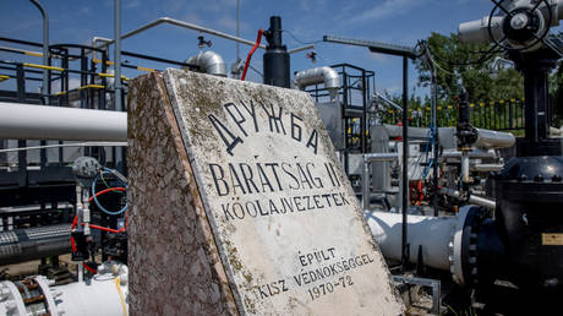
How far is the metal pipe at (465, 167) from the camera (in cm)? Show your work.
Edge pixels: (465, 151), (465, 183)
Physical size: about 38.0 cm
Apparent size = 183 - 151 = 32 px
Focal length: about 440 px
Depth = focal length * physical size / apparent size = 440 * 38.0 / 32 = 522.5 cm
